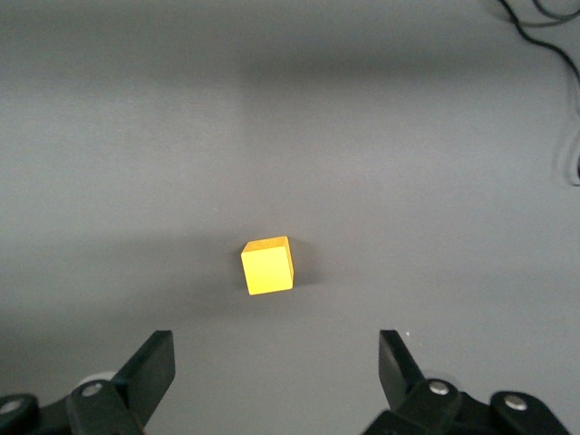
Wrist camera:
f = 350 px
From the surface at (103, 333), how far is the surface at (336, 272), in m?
Around 0.317 m, point to point.
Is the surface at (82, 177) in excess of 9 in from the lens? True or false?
true
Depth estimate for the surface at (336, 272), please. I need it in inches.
17.3 in, roughly.
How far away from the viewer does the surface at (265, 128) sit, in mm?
Its depth is about 409 mm.
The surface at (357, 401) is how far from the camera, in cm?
I'd estimate 47.1 cm.
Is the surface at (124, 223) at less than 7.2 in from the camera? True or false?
false
